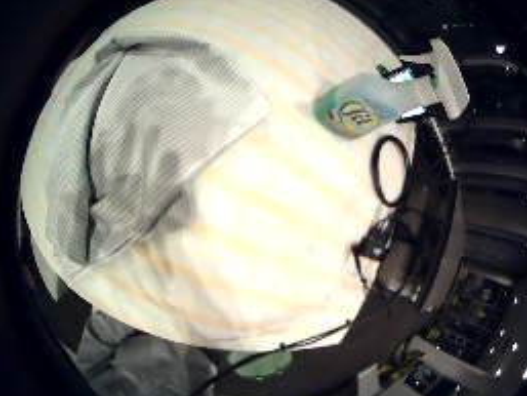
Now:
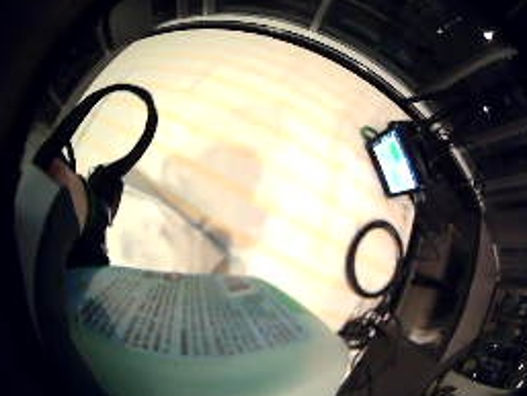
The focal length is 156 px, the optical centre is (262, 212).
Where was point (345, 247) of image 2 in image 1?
[371, 149]
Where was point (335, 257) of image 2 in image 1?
[363, 154]
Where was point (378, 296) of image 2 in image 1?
[392, 207]
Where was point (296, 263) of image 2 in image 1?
[336, 149]
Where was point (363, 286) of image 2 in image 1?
[384, 192]
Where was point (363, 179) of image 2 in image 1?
hidden
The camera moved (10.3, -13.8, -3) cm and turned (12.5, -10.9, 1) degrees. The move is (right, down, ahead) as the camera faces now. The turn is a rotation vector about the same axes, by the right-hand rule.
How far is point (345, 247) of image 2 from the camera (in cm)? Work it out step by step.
Same point in image 1: (371, 149)
Lens distortion: too large to triangulate
Depth by eye: about 25.1 cm
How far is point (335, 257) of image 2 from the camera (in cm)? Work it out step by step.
Same point in image 1: (363, 154)
Lens distortion: too large to triangulate
Depth by eye: about 24.8 cm
